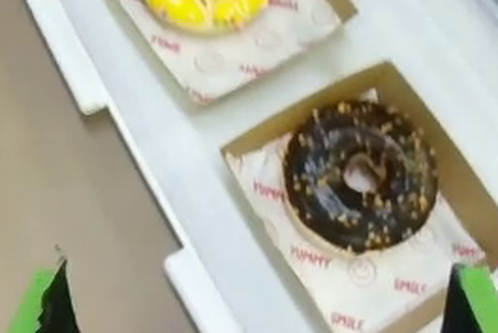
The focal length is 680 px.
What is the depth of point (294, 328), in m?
0.37
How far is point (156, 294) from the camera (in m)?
0.37
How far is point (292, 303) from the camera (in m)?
0.37
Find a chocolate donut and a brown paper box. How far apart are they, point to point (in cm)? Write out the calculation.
Chocolate donut: pixel (359, 164), depth ~ 39.0 cm
Brown paper box: pixel (463, 190), depth ~ 40.0 cm
Offset across the image ~ 6.9 cm
Depth offset = 40.0 - 39.0 = 1.0 cm
Distance = sqrt(offset across the image**2 + depth offset**2) = sqrt(6.9**2 + 1.0**2) = 7.0 cm
